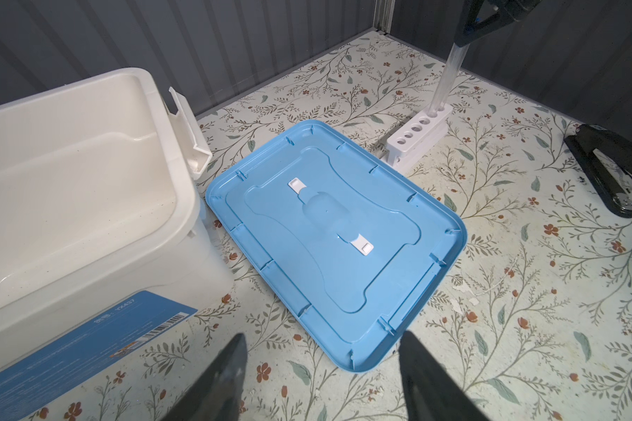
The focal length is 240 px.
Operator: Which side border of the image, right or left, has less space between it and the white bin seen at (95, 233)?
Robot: Left.
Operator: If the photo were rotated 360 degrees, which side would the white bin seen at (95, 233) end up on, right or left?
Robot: Left.
